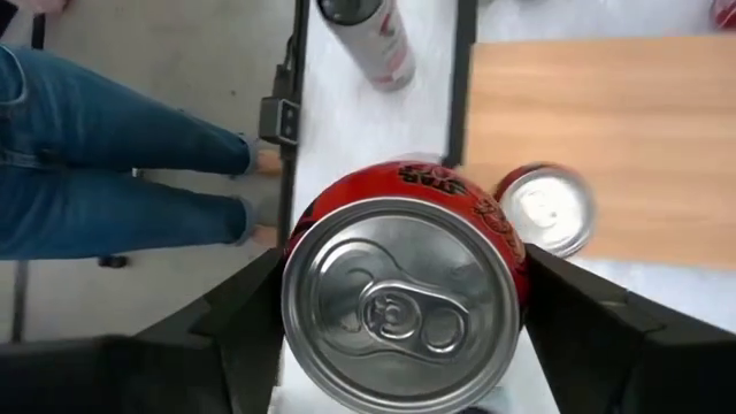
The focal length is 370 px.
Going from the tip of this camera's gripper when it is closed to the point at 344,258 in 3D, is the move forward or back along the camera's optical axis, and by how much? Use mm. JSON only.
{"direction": "back", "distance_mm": 21}

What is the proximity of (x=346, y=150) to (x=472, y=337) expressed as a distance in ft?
1.20

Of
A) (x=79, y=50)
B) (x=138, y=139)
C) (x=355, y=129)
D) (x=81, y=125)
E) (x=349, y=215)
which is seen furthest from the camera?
(x=79, y=50)

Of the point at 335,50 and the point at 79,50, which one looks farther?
the point at 79,50

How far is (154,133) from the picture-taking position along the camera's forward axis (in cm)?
78.9

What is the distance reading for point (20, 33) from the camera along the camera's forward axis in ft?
5.61

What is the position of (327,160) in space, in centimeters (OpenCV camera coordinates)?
(-4.5, -5.5, 44.2)

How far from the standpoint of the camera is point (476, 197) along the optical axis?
0.09 m

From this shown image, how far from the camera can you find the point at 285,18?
133.2 centimetres

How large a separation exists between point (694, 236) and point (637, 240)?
0.04 meters

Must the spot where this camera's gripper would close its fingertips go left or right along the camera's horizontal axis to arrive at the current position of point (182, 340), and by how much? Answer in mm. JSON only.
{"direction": "left", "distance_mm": 39}

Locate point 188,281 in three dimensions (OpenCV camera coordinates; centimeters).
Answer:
(-68.9, 28.8, 144.2)

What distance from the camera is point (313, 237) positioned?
8.9 cm

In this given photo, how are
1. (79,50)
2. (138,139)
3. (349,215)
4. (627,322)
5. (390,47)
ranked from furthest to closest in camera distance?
(79,50)
(138,139)
(390,47)
(349,215)
(627,322)

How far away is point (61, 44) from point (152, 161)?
52.76 inches

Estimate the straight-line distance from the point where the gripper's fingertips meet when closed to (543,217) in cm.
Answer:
15.6

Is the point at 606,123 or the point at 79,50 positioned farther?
the point at 79,50

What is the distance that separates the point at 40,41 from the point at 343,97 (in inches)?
78.12

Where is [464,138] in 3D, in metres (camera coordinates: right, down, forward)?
(0.058, -0.040, 0.220)

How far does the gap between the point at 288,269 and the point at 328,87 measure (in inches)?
15.24

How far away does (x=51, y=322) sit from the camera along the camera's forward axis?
1.64 meters

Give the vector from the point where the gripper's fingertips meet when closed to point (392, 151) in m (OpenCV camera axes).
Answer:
(0.020, -0.081, 0.312)

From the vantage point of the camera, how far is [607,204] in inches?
12.81

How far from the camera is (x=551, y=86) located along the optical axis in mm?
337

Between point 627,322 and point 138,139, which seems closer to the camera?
point 627,322

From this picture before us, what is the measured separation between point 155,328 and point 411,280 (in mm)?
51

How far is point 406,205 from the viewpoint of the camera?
0.08 m
